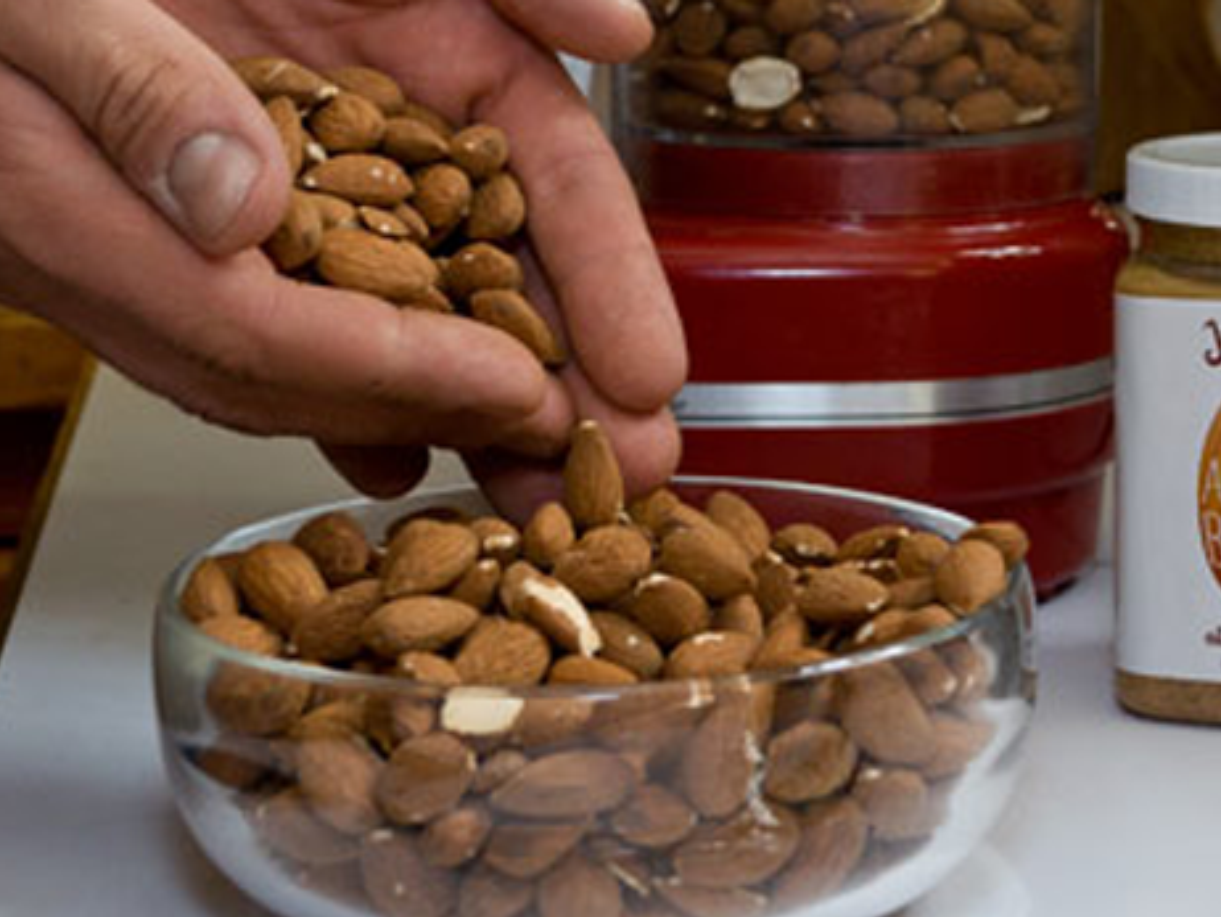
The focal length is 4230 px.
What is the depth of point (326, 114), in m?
0.828
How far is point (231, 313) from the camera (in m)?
0.788
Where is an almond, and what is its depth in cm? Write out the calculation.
Pixel: (566, 786)
Endpoints: (490, 799), (632, 775)
Apparent span = sqrt((632 - 490)^2 + (799 - 775)^2) = 144 px
True span ≈ 2.3 cm
Depth = focal length * true span / apparent span = 4230 * 2.3 / 144 = 67.6 cm
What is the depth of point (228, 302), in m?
0.787
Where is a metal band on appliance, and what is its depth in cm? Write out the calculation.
Pixel: (891, 403)
Endpoints: (675, 413), (1108, 387)
Apparent span = sqrt((1108 - 675)^2 + (413 - 387)^2) = 434 px
True span ≈ 9.1 cm
Depth = focal length * true span / apparent span = 4230 * 9.1 / 434 = 88.7 cm
